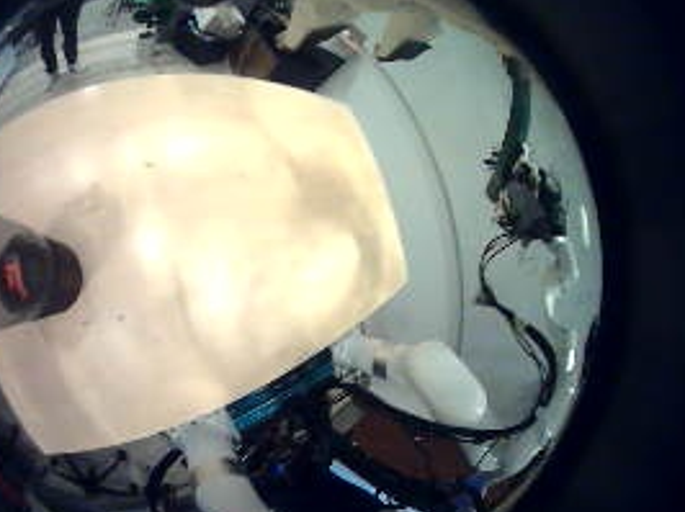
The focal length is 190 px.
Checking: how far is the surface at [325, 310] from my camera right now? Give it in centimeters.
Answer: 46.8 centimeters
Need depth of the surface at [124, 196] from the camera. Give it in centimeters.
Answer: 16.5 centimeters
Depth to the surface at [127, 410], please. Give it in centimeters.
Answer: 11.0 centimeters
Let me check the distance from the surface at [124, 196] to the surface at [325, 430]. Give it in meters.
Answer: 0.702 meters
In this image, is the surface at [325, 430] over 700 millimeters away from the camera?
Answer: no
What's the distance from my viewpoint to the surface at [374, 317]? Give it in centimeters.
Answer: 156.8 centimeters
